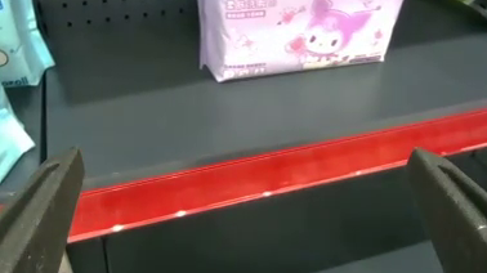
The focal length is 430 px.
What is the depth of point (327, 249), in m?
0.804
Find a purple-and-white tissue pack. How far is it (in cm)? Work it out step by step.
Pixel: (300, 9)
Endpoints: (199, 22), (401, 5)
Apparent span = √((401 - 199)² + (22 - 5)²) = 203 px
Actual span ≈ 21.3 cm
Distance = focal length · actual span / apparent span = 430 · 21.3 / 203 = 45.1 cm
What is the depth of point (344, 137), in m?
0.388
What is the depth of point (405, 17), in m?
0.581
